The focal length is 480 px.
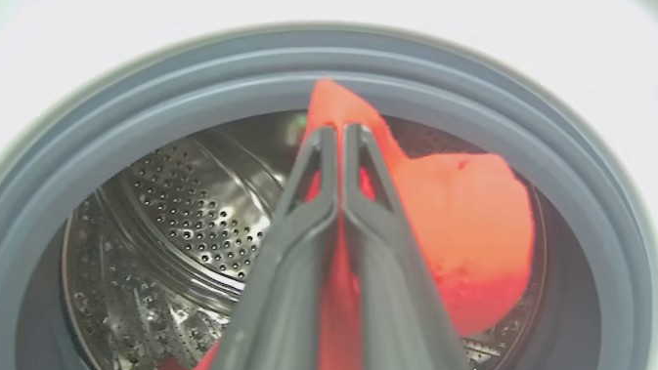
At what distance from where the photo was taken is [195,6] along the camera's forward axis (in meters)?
0.178

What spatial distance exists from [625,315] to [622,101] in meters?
0.110

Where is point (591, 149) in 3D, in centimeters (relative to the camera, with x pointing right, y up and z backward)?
(11.6, 1.5, -20.7)

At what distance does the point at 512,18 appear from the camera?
182 millimetres

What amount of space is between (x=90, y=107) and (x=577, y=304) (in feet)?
0.871

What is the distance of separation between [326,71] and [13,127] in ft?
0.418

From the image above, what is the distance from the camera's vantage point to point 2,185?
0.204 meters

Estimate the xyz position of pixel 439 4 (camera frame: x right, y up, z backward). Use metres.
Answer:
(0.043, 0.071, -0.179)

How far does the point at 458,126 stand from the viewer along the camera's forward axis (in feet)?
0.647

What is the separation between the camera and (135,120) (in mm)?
192

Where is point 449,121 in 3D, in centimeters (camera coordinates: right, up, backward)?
(5.0, 2.6, -19.6)

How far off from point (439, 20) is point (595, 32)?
6.6 cm

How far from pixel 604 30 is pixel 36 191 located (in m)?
0.243

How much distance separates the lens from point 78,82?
188 mm

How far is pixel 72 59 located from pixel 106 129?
3.0 centimetres

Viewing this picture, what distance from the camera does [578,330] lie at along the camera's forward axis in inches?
10.83

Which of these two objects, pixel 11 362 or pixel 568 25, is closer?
pixel 568 25

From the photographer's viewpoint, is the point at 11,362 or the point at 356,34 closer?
the point at 356,34

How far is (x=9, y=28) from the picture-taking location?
0.178 m

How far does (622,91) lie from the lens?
19.5 cm
